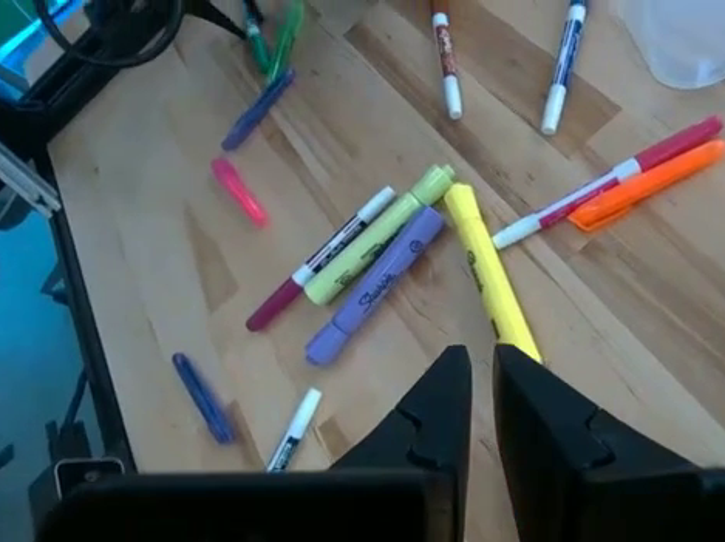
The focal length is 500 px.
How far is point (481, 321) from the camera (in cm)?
28.8
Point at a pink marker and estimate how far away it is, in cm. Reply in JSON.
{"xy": [697, 133], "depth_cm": 26.5}
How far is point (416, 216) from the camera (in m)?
0.31
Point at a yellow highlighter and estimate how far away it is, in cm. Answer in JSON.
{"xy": [501, 306], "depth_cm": 27.0}
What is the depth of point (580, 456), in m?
0.06
